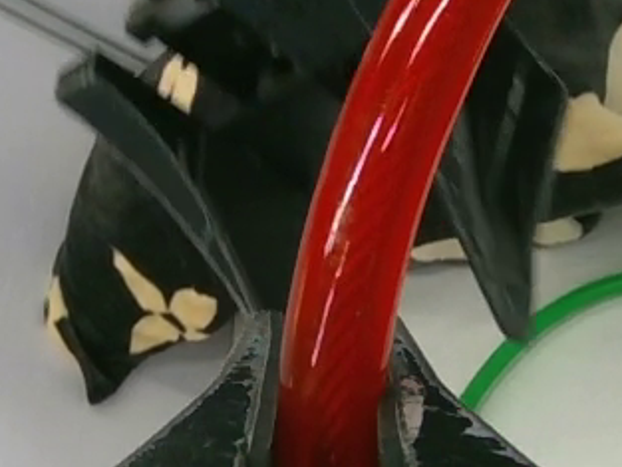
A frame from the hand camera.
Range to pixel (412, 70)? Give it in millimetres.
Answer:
99 mm.
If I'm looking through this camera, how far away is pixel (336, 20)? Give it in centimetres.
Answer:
23.7 cm.
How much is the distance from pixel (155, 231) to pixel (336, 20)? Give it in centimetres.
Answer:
53.8 cm.
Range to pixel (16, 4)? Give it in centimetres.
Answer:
98.4 cm.
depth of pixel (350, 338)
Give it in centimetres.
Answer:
10.0 cm.
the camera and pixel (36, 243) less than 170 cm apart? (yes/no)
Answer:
Yes.
